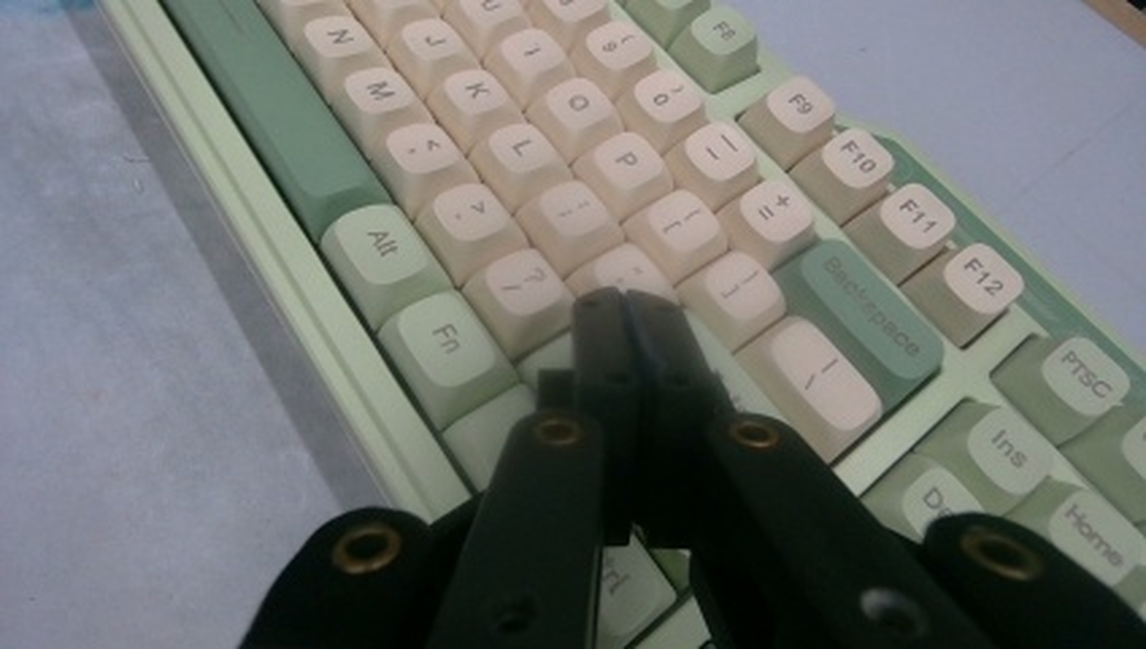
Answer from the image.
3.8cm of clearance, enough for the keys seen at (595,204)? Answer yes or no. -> Yes
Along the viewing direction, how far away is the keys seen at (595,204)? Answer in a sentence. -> The keys seen at (595,204) has a depth from the camera of 12cm.
